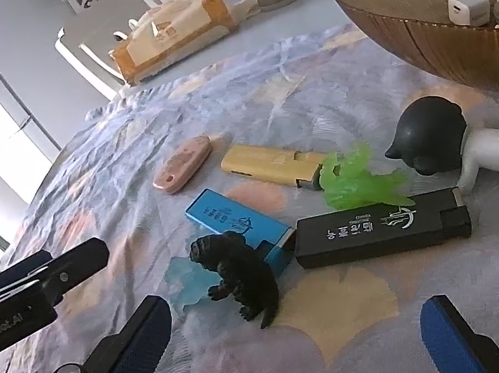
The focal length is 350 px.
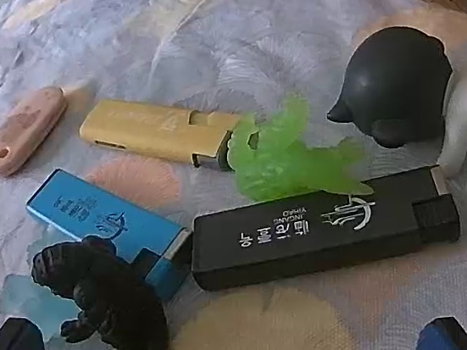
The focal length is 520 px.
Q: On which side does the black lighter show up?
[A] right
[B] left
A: A
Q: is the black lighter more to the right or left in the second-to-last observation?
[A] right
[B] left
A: A
